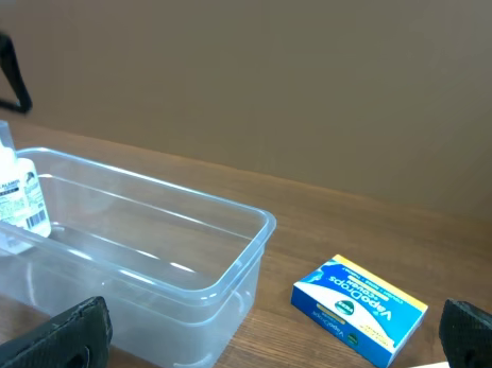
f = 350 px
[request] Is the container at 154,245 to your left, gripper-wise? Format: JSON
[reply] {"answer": true}
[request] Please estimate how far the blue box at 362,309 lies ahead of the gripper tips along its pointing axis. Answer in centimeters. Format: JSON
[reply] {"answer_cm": 18.1}
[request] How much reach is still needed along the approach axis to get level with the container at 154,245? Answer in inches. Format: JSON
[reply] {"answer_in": 10.3}
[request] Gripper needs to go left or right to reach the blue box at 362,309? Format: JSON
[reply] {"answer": "right"}
